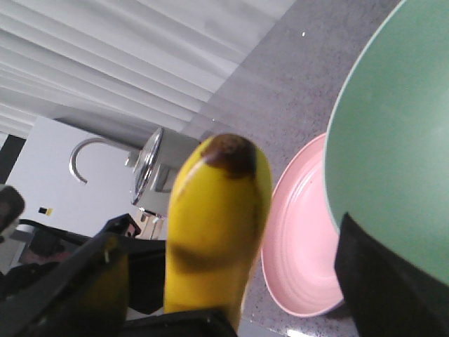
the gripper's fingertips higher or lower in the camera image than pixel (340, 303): Higher
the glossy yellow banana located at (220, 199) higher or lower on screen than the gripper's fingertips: Higher
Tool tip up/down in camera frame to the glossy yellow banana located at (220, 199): Up
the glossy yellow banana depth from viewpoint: 10 cm
